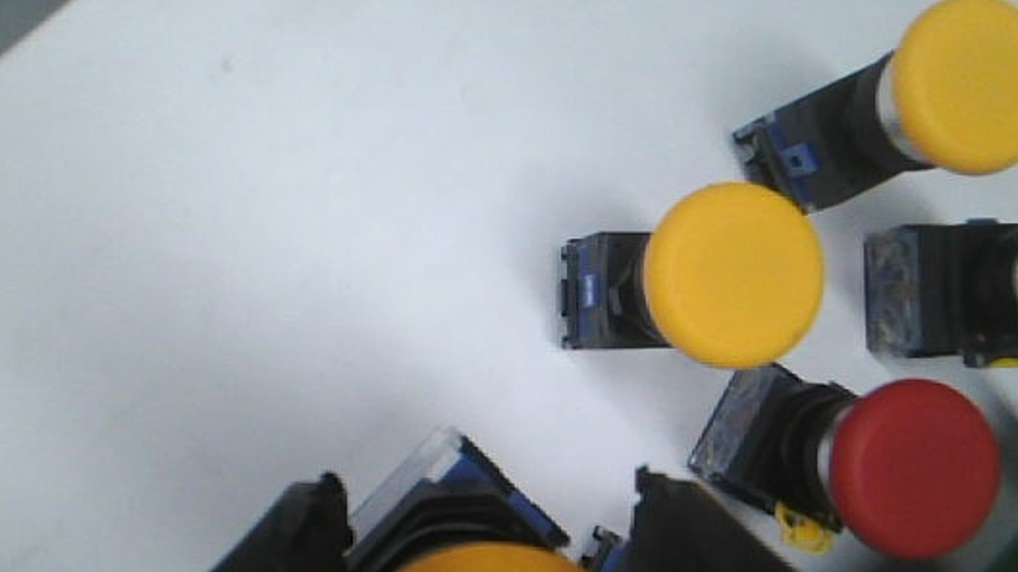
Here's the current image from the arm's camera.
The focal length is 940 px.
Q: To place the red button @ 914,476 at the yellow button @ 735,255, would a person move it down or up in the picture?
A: up
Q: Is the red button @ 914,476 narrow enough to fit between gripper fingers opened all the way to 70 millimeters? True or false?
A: true
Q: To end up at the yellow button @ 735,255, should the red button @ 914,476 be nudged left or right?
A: left
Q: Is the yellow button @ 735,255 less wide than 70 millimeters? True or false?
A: true
